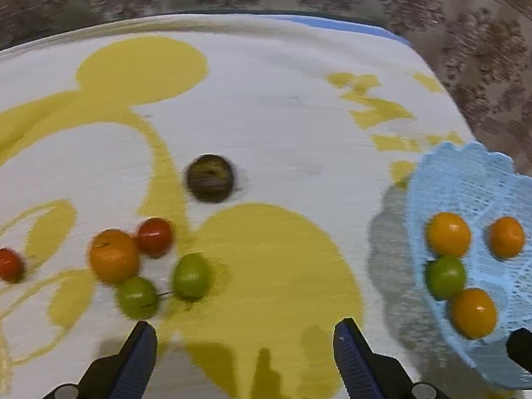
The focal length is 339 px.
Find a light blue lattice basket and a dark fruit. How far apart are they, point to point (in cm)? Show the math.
Light blue lattice basket: at (530, 217), depth ~ 24.8 cm
Dark fruit: at (209, 178), depth ~ 25.1 cm
Gap in the image plane ~ 31.2 cm
Depth gap = 25.1 - 24.8 = 0.3 cm
Total distance = sqrt(gap in the image plane**2 + depth gap**2) = sqrt(31.2**2 + 0.3**2) = 31.2 cm
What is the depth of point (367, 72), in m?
0.339
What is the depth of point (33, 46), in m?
0.333
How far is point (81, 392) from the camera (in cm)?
7.4
